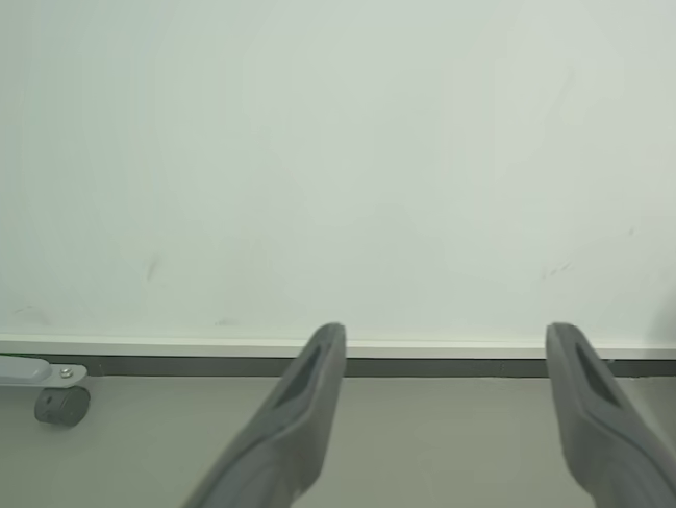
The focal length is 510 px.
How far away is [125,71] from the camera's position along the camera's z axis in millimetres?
642

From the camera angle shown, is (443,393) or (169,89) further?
(443,393)

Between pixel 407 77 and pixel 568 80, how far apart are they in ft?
0.64

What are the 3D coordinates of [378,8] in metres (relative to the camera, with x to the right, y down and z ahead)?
(0.047, -0.267, 0.593)

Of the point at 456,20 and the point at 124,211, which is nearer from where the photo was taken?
the point at 456,20

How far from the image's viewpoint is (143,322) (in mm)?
793

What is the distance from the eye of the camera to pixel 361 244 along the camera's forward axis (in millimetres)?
719

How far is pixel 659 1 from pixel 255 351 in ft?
2.32

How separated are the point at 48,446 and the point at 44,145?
14.99 inches

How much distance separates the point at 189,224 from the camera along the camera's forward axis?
72.0 cm

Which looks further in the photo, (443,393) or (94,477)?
(443,393)

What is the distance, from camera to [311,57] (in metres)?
0.62

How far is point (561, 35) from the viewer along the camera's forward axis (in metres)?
0.58

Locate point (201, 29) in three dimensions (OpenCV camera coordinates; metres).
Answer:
(-0.142, -0.239, 0.616)

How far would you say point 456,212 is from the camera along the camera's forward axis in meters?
0.69

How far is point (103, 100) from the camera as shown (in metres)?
0.66

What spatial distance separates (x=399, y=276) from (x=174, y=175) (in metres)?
0.32

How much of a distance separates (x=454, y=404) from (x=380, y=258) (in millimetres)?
265

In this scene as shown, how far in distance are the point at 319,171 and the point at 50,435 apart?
1.656 ft

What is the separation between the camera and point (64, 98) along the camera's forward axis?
2.161 feet

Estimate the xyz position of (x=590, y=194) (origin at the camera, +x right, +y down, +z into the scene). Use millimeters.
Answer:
(346, -86, 665)
